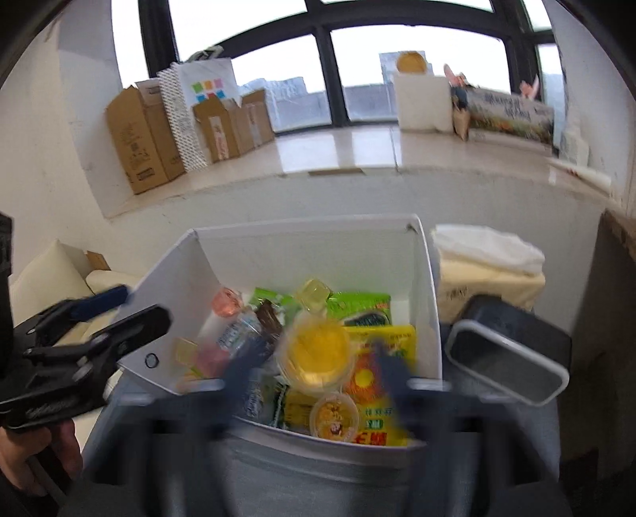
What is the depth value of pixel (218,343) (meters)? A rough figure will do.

0.27 meters.

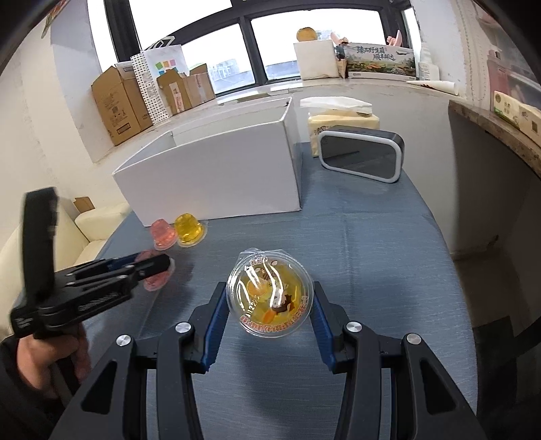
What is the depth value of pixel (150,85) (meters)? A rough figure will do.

0.65 meters.

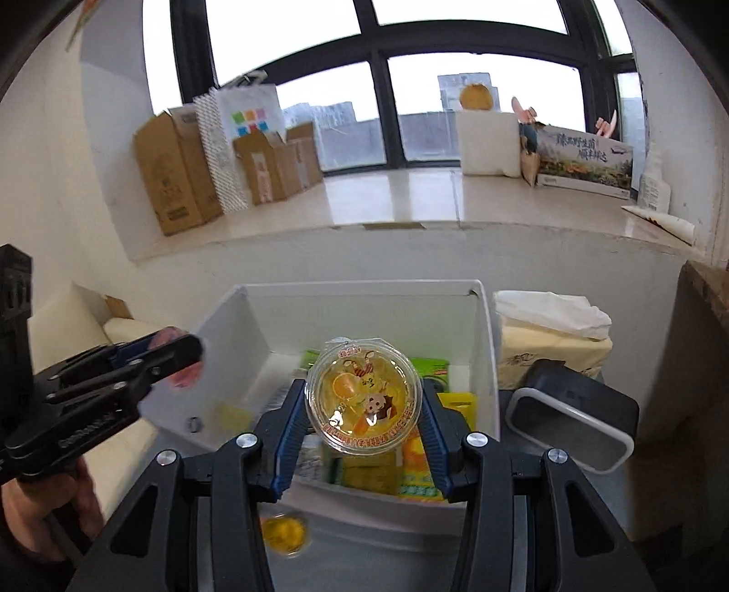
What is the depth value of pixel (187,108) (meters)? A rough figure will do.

0.52 meters.

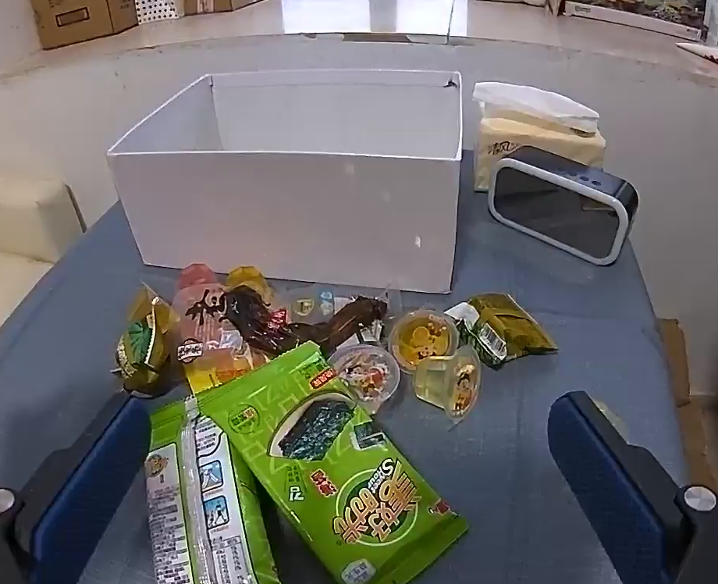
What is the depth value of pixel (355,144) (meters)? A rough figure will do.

0.52 meters.

